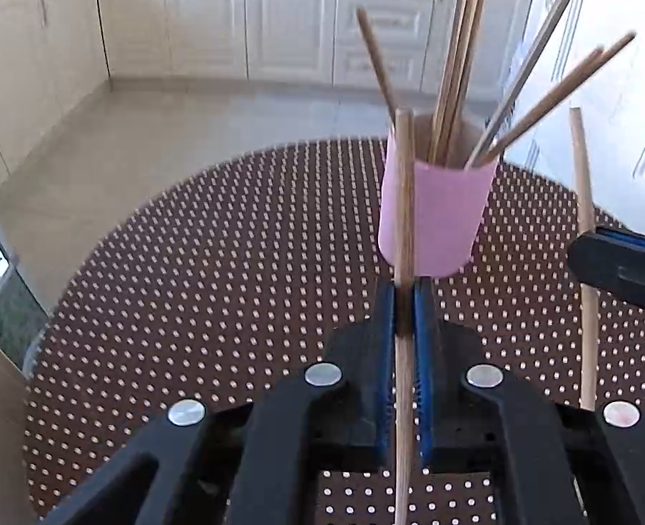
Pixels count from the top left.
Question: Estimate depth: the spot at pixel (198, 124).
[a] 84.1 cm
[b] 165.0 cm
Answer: [b]

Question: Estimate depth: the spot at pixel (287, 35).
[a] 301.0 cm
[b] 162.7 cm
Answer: [b]

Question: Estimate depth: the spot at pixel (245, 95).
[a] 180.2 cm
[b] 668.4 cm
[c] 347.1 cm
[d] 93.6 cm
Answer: [a]

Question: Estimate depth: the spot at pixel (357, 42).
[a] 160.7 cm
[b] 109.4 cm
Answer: [a]

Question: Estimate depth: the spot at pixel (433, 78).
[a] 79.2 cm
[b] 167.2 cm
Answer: [b]

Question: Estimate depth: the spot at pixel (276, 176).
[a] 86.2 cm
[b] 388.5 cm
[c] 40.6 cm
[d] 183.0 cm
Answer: [c]

